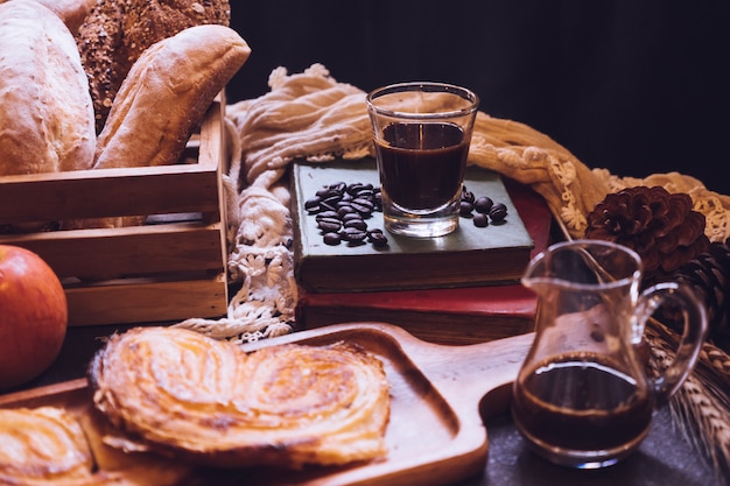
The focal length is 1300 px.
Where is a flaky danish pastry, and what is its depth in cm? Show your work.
Position in the image: (244, 400)
Edge pixels: (90, 381), (388, 416)
Apparent size = sqrt((388 - 90)**2 + (416 - 381)**2) = 300 px
Actual size ~ 12.2 cm
Distance from the camera = focal length * actual size / apparent size = 1300 * 12.2 / 300 = 52.9 cm
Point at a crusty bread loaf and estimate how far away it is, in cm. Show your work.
Position in the image: (168, 96)
Edge pixels: (103, 168), (230, 28)
Apparent size = sqrt((230 - 103)**2 + (168 - 28)**2) = 189 px
Actual size ~ 9.6 cm
Distance from the camera = focal length * actual size / apparent size = 1300 * 9.6 / 189 = 66.0 cm
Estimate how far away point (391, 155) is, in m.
0.63
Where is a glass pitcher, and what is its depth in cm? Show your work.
Position in the image: (595, 354)
Edge pixels: (576, 466), (613, 245)
Apparent size = sqrt((613 - 576)**2 + (466 - 245)**2) = 224 px
Actual size ~ 9.1 cm
Distance from the camera = focal length * actual size / apparent size = 1300 * 9.1 / 224 = 52.8 cm
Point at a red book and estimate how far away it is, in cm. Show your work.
Position in the image: (443, 302)
Edge pixels: (299, 328), (548, 244)
Apparent size = sqrt((548 - 299)**2 + (328 - 244)**2) = 263 px
Actual size ~ 12.5 cm
Distance from the camera = focal length * actual size / apparent size = 1300 * 12.5 / 263 = 61.8 cm
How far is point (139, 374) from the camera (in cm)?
52.7
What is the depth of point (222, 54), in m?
0.67
